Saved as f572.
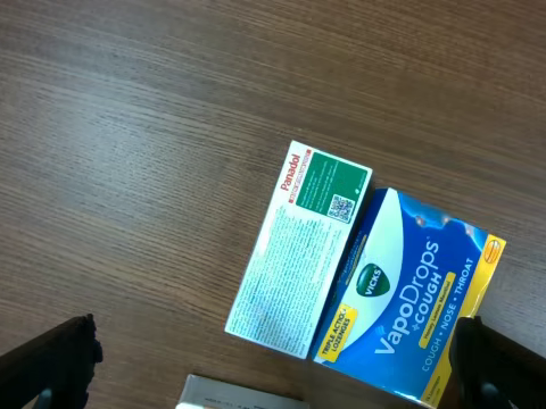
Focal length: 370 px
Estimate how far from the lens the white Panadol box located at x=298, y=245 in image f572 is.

The white Panadol box located at x=298, y=245 in image f572 sits about 216 millimeters away.

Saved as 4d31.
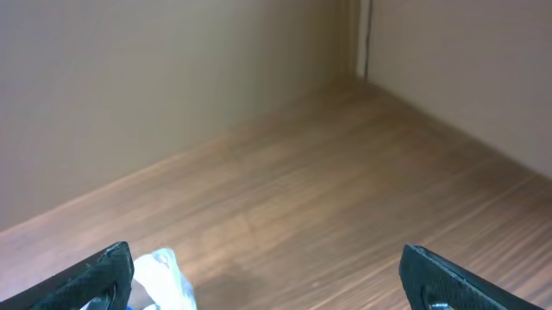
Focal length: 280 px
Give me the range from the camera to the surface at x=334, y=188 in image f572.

About 218 millimeters from the camera.

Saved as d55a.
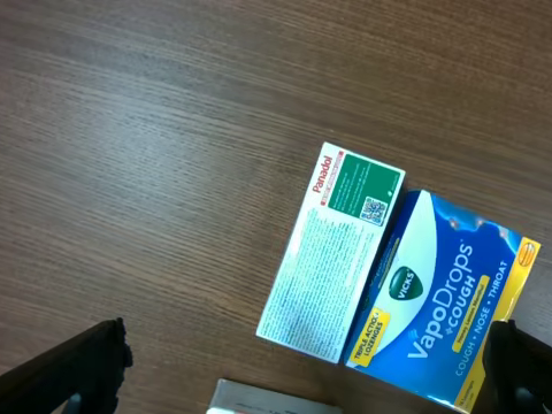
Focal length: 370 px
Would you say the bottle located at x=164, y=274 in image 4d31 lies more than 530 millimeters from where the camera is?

No

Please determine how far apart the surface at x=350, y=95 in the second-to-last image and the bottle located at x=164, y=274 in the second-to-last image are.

Approximately 638 millimeters.

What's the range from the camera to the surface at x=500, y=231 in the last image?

210 millimeters from the camera.

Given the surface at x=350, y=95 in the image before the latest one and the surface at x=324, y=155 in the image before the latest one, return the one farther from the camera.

The surface at x=350, y=95 in the image before the latest one is the farther one.

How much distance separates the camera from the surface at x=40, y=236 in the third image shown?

It's about 245 millimeters away.

